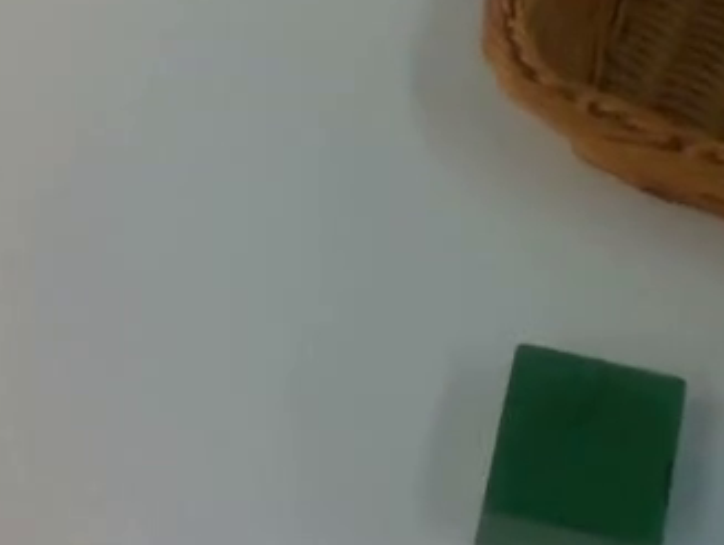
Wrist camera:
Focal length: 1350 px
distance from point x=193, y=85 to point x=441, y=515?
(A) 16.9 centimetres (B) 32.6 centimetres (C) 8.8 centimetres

A

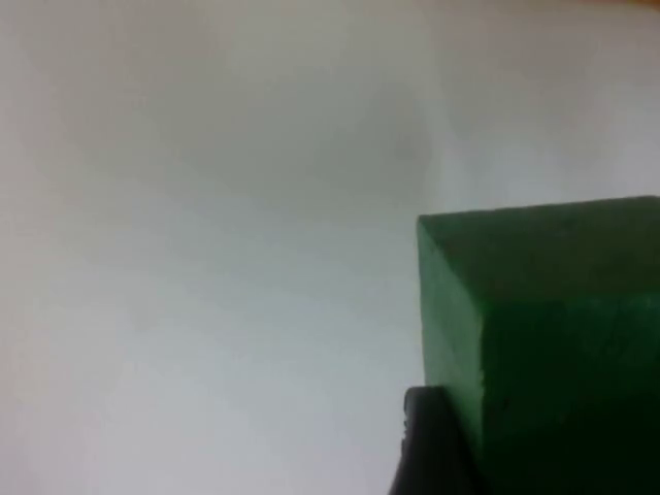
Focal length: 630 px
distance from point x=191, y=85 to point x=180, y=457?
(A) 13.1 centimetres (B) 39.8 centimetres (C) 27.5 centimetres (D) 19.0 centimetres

A

